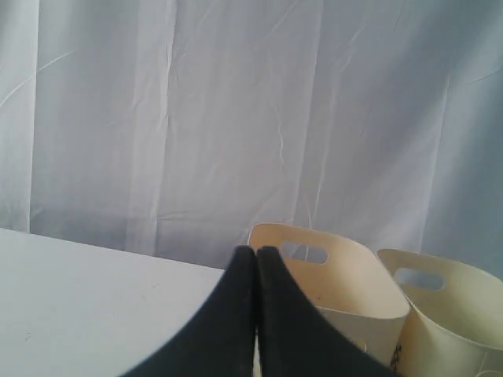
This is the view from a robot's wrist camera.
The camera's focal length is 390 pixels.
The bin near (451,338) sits 33.1 cm from the gripper's fingertips.
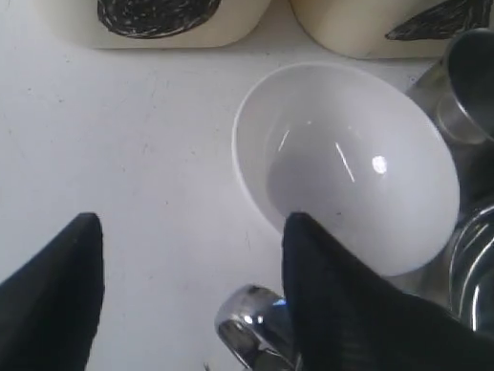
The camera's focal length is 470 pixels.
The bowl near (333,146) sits 19.6 cm from the gripper's fingertips.
